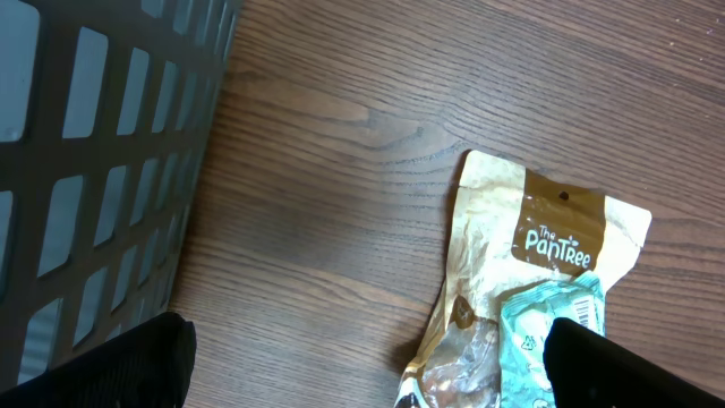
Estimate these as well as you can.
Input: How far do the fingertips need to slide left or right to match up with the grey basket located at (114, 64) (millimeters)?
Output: Close to 73 millimeters to the left.
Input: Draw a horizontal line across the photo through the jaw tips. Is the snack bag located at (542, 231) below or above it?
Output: In the photo, the snack bag located at (542, 231) is above the jaw tips.
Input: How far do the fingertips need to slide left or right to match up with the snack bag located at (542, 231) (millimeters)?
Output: Close to 121 millimeters to the right.
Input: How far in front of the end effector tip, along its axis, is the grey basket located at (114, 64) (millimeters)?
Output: The grey basket located at (114, 64) is 45 millimeters ahead.
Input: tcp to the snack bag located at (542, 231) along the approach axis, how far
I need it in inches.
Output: I'd say 5.7 inches.
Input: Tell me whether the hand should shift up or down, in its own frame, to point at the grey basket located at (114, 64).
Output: In gripper coordinates, pointing straight at the grey basket located at (114, 64) requires the gripper to move up.
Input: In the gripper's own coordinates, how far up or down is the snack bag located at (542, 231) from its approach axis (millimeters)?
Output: The up/down offset of the snack bag located at (542, 231) from the tool axis, in the end effector's frame, is 53 millimeters down.
